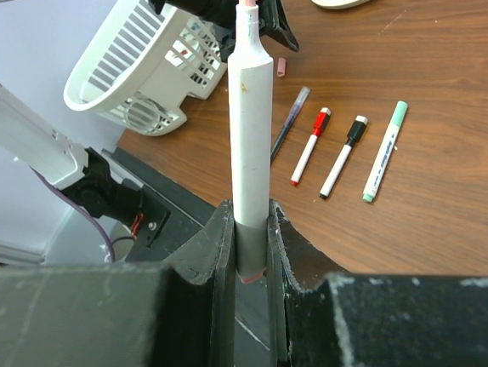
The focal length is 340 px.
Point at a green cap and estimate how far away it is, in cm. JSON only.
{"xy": [398, 116], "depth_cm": 37.9}
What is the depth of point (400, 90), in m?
0.40
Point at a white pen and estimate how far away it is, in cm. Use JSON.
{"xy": [249, 62], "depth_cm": 8.6}
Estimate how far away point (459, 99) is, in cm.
35.1
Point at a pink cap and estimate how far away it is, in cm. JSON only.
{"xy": [280, 69], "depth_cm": 54.8}
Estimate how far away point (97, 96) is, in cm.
75.6
